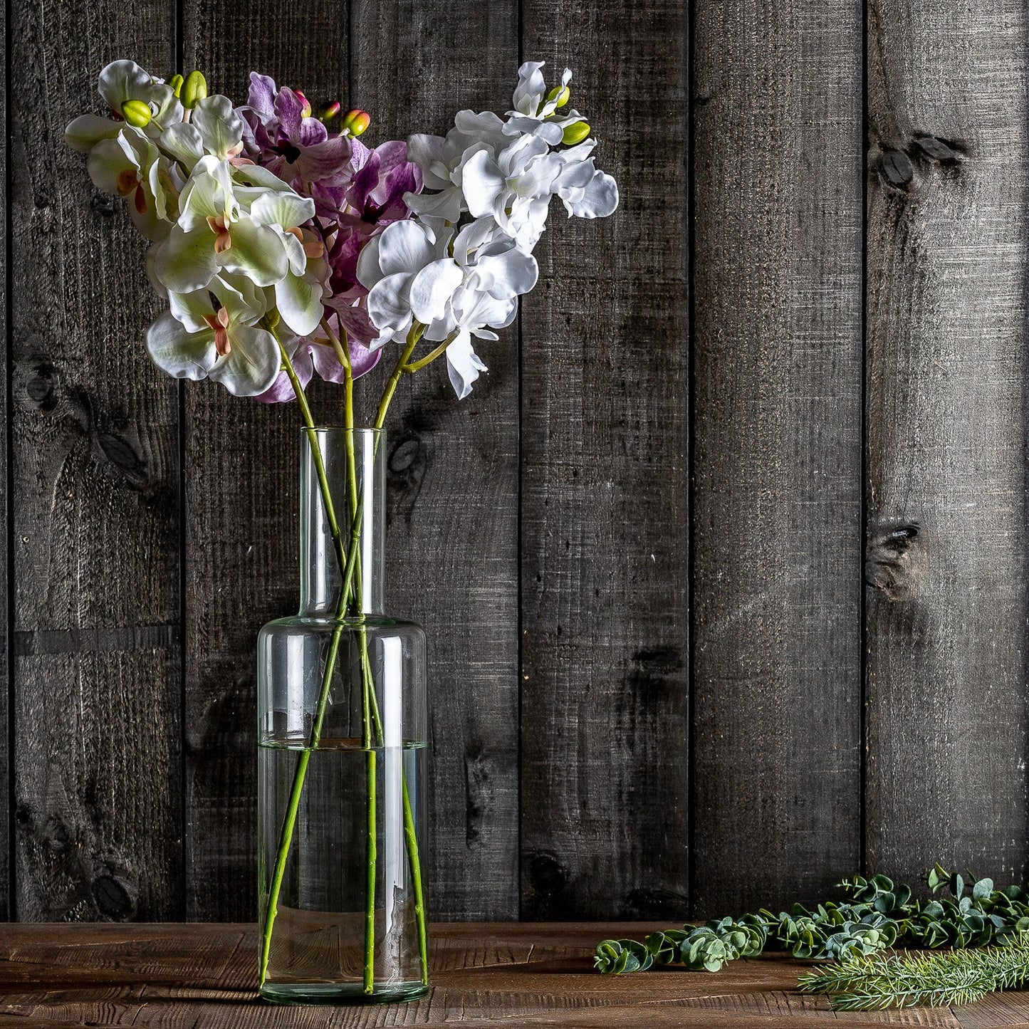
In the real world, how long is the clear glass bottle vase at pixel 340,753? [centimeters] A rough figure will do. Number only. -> 34
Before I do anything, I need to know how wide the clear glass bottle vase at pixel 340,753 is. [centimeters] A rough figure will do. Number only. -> 10
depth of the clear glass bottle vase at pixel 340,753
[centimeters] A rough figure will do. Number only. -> 99
